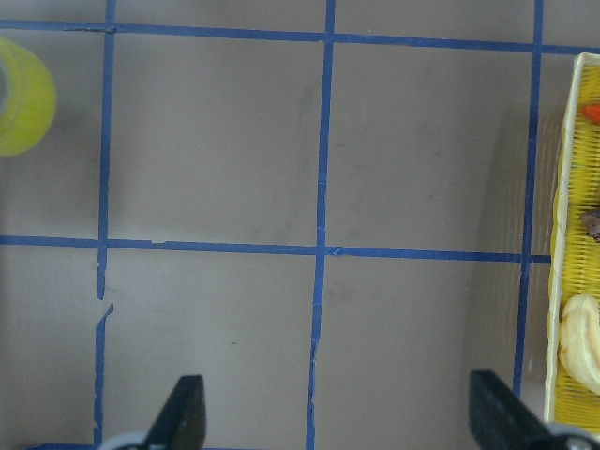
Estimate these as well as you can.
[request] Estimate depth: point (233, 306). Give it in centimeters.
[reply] 49.2 cm
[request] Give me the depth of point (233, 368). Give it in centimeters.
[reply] 49.5 cm
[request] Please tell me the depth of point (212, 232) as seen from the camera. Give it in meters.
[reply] 0.487 m
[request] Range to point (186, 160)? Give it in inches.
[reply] 19.0 in
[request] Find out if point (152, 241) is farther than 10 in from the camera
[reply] Yes
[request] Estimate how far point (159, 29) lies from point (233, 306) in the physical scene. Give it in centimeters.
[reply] 31.6 cm
